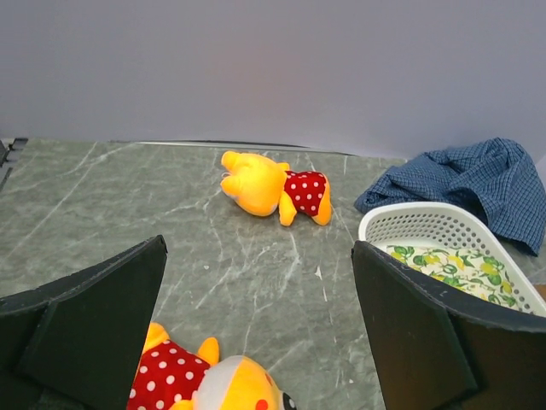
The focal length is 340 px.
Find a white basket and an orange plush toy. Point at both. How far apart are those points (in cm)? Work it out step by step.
White basket: at (412, 224), depth ≈ 57.0 cm
Orange plush toy: at (262, 185), depth ≈ 53.4 cm
Difference in the image plane ≈ 26.4 cm
Depth difference = 57.0 - 53.4 = 3.6 cm
Total distance = √(difference in the image plane² + depth difference²) = √(26.4² + 3.6²) = 26.6 cm
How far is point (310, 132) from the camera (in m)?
0.709
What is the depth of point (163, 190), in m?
0.586
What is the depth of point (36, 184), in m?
0.546
